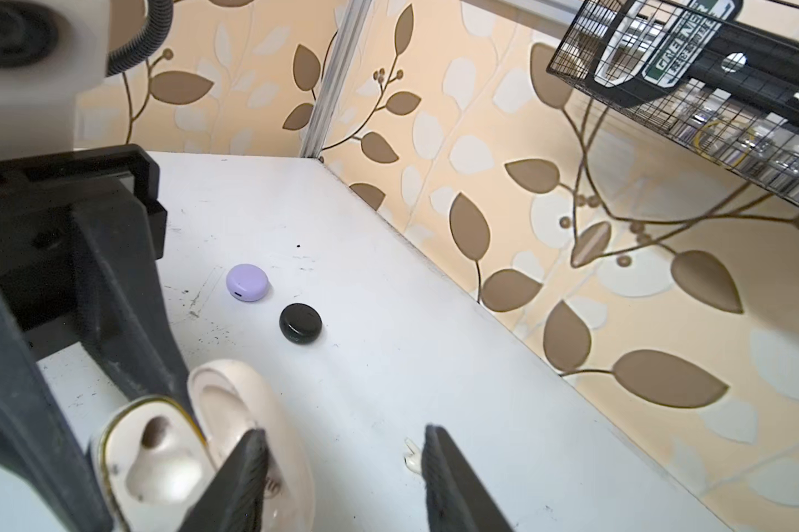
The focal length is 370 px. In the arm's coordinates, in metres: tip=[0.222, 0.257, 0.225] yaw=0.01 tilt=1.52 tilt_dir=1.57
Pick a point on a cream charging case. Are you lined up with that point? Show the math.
Cream charging case: at (156, 464)
Where the gripper would land, going straight down: (318, 486)
Offset right in the picture ≈ -0.041 m
Offset up in the picture ≈ -0.004 m
Picture right, in the arm's axes = (cos(yaw), sin(yaw)) = (cos(0.01), sin(0.01)) = (1.000, 0.010)
Picture up, in the arm's axes = (-sin(yaw), cos(yaw)) = (-0.010, 1.000)
Move = offset right × picture right + offset up × picture up = -0.041 × (1.000, 0.010) + (-0.004) × (-0.010, 1.000) = (-0.041, -0.004) m
New position = tip + move = (0.222, 0.257) + (-0.041, -0.004) = (0.181, 0.253) m
Distance to move = √((-0.041)² + (-0.004)²) = 0.041 m
Lined up (within 0.02 m)? 0.041 ≥ 0.02, so no
